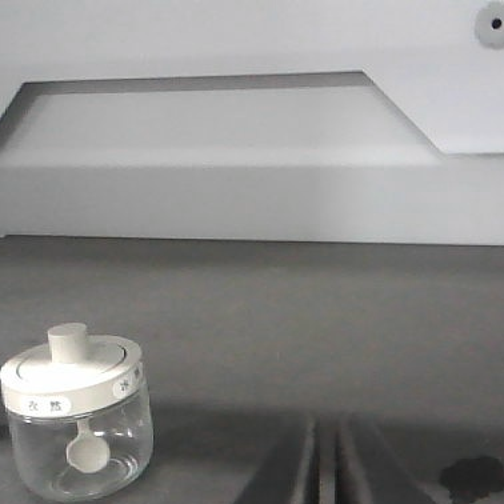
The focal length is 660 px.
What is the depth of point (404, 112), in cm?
90.2
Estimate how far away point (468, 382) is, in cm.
54.6
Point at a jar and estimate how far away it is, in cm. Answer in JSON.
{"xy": [75, 392], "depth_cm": 36.9}
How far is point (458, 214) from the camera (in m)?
0.95
